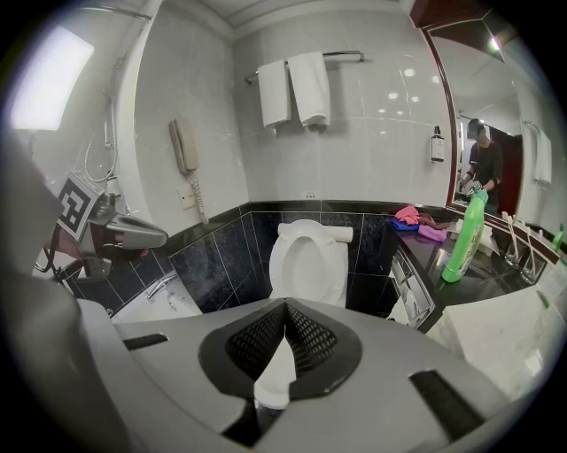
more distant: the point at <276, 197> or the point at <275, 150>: point at <276, 197>
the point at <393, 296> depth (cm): 75
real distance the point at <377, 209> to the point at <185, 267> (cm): 93
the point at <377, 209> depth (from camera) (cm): 60
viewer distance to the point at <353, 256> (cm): 75
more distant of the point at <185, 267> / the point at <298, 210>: point at <298, 210>
